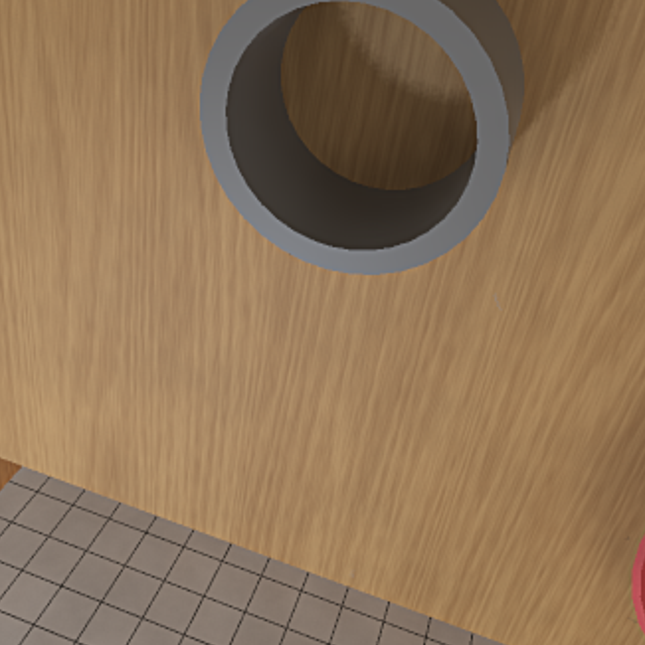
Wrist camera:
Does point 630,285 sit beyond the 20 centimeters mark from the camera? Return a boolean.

True

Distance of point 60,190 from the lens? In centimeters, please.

Approximately 32.9 centimeters.

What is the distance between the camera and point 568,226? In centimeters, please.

About 26.9 centimeters from the camera.

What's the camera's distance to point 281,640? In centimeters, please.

Looks like 66.0 centimeters.

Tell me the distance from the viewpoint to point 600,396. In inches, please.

Maybe 11.9 inches.

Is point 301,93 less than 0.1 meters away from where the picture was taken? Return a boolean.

False

